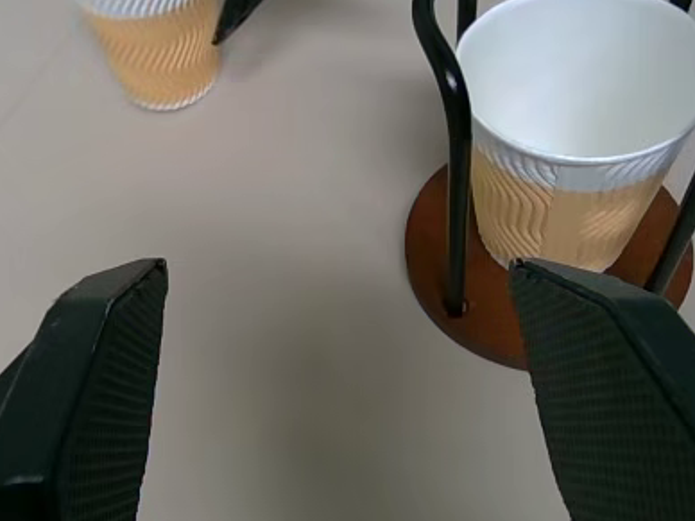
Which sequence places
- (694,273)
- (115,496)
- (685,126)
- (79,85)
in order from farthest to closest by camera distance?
(79,85) > (694,273) > (685,126) > (115,496)

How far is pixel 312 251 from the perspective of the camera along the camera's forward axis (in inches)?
11.99

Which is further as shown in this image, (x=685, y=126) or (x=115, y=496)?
(x=685, y=126)

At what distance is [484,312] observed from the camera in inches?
10.61

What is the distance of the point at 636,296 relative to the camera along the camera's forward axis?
0.275 feet

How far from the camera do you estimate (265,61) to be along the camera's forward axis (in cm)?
36.5

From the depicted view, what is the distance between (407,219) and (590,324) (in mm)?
217

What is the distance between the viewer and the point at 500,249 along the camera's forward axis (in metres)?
0.264

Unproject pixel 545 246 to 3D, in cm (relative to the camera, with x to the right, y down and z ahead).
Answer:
(6.5, -0.5, 24.3)

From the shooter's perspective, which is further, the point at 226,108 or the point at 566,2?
the point at 226,108

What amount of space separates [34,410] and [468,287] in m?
0.223

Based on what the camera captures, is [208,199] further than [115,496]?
Yes

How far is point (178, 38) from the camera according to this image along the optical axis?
314 mm

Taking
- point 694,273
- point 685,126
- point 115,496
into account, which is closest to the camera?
point 115,496

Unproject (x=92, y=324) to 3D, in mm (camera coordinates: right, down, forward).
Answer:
(-27, 7, 73)

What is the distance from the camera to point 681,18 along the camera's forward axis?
0.214 meters

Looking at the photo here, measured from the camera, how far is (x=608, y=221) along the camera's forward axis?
0.230m

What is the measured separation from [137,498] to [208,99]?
0.300 m

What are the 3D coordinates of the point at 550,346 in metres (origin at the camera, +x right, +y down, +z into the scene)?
(0.026, 0.011, 0.097)

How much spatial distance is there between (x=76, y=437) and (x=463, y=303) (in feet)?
0.695

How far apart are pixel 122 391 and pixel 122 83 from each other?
292mm

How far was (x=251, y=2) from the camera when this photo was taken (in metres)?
0.302

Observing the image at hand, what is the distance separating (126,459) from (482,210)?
193 mm
